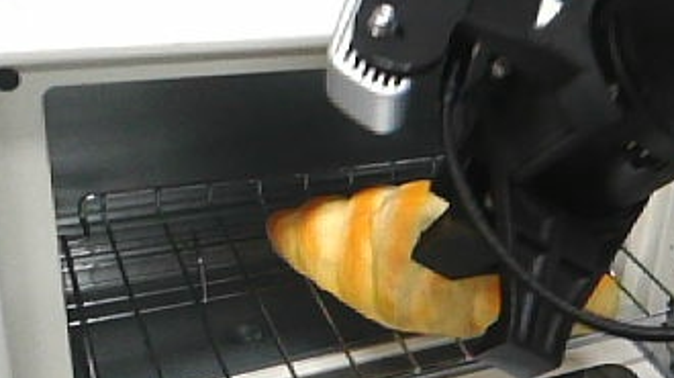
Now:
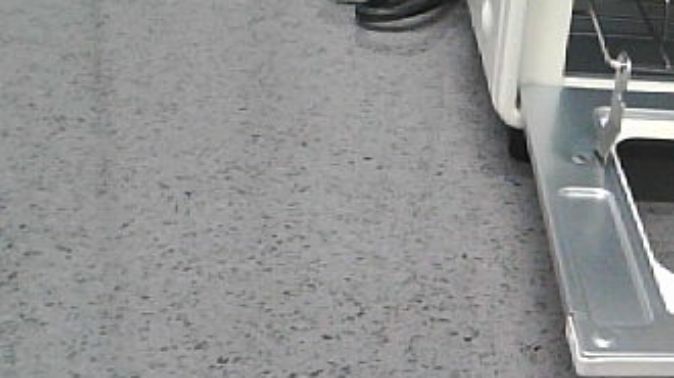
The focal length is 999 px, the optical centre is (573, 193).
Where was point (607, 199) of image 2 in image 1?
out of view
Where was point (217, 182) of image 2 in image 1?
out of view
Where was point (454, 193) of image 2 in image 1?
out of view
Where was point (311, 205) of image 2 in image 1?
out of view
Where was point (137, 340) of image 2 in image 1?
out of view
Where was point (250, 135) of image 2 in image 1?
out of view
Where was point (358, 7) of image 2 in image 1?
out of view
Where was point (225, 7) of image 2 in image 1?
out of view
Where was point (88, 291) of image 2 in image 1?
out of view
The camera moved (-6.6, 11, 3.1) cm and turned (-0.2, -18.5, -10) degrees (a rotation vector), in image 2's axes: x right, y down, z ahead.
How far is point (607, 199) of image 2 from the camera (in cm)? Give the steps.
Same point in image 1: out of view, so can't triangulate
Estimated depth: about 34.2 cm
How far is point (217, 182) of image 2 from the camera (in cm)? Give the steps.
Same point in image 1: out of view, so can't triangulate
Estimated depth: about 39.0 cm
